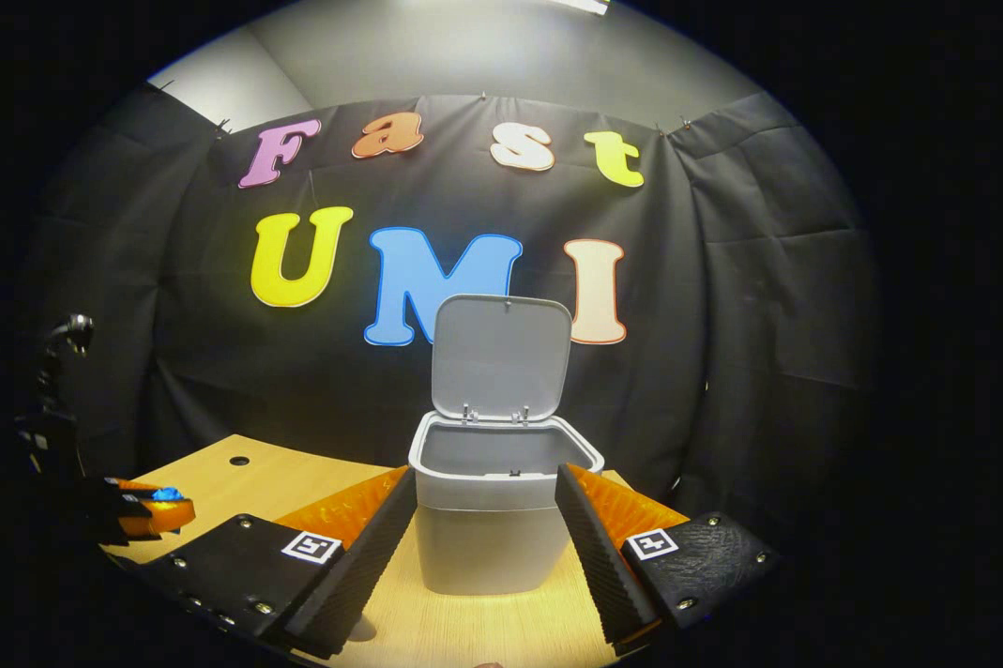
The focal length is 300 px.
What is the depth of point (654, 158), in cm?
71.5
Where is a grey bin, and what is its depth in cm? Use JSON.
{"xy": [492, 444], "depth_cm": 44.4}
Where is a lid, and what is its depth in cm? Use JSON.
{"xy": [500, 348], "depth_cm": 42.1}
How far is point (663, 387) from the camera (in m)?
0.732
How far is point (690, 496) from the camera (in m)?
0.648
